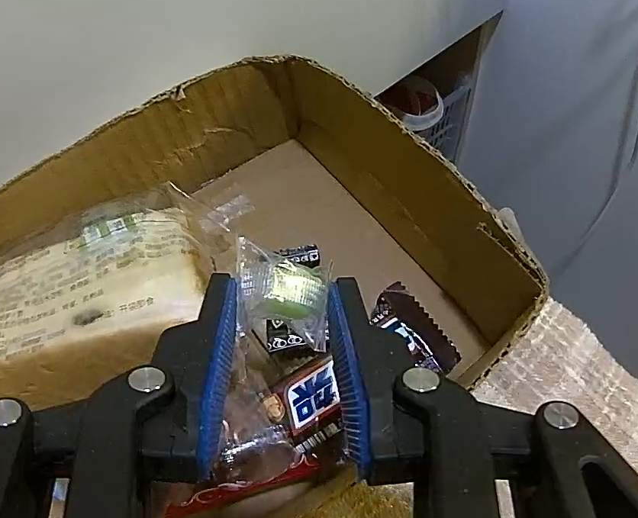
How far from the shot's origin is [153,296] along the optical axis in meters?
0.15

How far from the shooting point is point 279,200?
0.23 m

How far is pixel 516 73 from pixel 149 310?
613 millimetres

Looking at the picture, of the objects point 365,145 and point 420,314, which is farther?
point 365,145

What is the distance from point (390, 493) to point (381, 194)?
133 mm

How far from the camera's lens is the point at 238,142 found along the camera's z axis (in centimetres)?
23.7

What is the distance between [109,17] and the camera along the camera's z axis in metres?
0.22

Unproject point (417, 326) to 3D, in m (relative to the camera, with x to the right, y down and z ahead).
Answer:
(0.038, 0.027, 0.180)

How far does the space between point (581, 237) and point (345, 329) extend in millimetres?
715

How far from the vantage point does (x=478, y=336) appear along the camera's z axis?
7.64 inches

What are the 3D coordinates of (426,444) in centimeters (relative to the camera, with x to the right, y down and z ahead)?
(1.8, 3.2, 7.5)

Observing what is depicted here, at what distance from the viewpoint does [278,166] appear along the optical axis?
246 mm

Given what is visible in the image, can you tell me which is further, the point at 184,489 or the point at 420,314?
the point at 420,314

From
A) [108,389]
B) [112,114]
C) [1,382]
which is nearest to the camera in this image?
[108,389]

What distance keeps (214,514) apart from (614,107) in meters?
0.59

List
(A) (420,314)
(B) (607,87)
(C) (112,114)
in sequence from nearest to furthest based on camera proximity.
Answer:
(A) (420,314), (C) (112,114), (B) (607,87)

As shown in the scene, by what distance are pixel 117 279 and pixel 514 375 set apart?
0.16 metres

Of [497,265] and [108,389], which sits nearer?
[108,389]

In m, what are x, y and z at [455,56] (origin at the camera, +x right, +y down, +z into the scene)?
(0.197, -0.276, 0.597)

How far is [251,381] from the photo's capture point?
166mm

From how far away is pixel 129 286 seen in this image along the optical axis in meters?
0.15

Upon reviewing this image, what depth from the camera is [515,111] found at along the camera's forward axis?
630 mm

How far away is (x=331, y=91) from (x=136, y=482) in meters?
0.18
